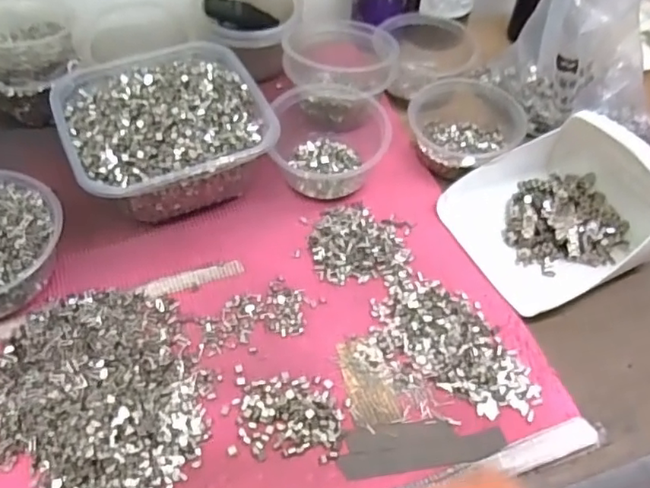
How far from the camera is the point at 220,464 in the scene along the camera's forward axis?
0.409 m

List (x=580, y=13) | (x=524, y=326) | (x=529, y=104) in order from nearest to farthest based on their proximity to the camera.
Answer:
(x=524, y=326) → (x=580, y=13) → (x=529, y=104)

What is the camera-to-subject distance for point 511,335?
1.574 feet

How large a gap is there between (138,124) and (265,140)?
0.107 meters

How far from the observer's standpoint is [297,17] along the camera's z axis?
63.6cm

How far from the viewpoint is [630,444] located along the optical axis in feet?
1.414

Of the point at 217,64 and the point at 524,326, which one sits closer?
the point at 524,326

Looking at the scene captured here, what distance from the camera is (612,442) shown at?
434mm

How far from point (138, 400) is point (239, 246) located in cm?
16.2

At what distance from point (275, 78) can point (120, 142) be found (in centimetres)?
22.1

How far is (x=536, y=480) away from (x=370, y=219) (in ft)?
0.833

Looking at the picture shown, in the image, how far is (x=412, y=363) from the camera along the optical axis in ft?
1.508

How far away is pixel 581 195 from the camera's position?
1.830 feet

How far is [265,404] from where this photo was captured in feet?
1.419

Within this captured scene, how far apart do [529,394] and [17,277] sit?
0.395 m

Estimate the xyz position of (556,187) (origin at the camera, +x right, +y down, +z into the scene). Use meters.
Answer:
(0.223, -0.054, 0.563)

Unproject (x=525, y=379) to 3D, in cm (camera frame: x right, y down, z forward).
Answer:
(15.5, 10.5, 45.2)

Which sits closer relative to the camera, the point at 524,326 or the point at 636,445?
the point at 636,445

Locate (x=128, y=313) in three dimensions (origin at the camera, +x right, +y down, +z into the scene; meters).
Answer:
(-0.158, 0.056, 0.476)

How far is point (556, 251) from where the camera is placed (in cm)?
52.9

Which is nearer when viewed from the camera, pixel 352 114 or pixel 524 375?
pixel 524 375

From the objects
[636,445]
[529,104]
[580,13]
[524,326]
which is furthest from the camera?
[529,104]

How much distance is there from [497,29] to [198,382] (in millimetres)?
614
